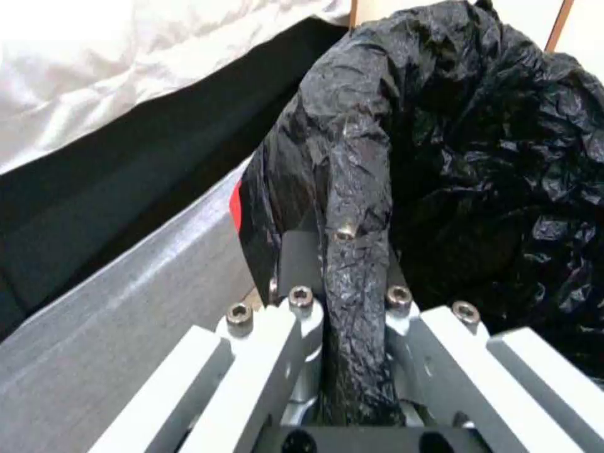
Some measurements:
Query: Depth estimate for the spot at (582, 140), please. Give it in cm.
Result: 16.6 cm.
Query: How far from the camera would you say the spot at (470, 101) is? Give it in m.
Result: 0.162 m.
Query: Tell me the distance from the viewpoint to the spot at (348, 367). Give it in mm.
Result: 86 mm.
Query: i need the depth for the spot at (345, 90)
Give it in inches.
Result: 4.7 in.
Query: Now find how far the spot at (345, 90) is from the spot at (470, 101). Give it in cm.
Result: 8.5 cm.
